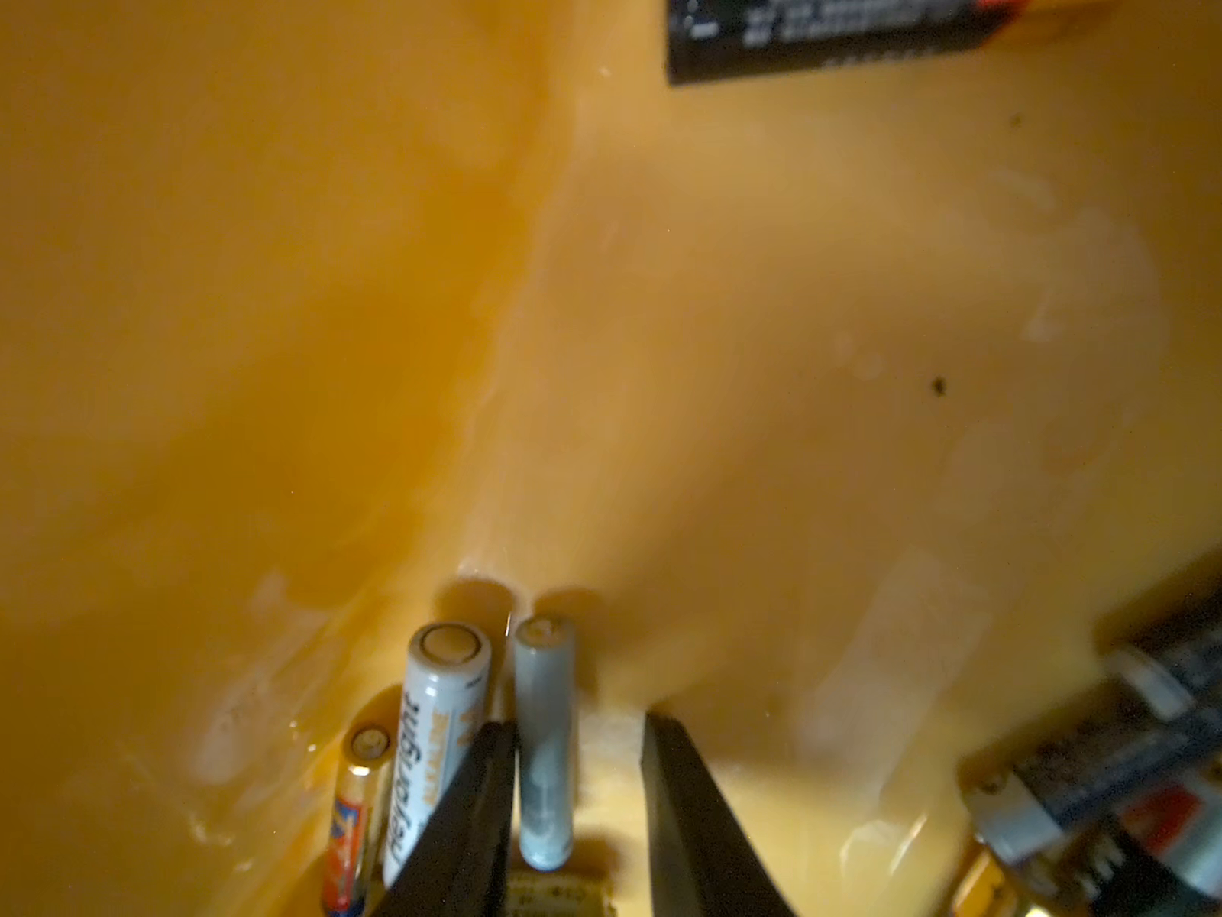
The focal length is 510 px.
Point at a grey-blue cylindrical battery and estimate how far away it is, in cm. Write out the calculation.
Position in the image: (544, 635)
Endpoints: (543, 616), (547, 870)
Span in pixels = √((547 - 543)² + (870 - 616)²) = 254 px
Physical span ≈ 4.8 cm
Distance = focal length · physical span / span in pixels = 510 · 4.8 / 254 = 9.6 cm
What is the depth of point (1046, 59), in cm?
6.3
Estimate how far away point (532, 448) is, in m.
0.083
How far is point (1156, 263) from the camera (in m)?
0.067
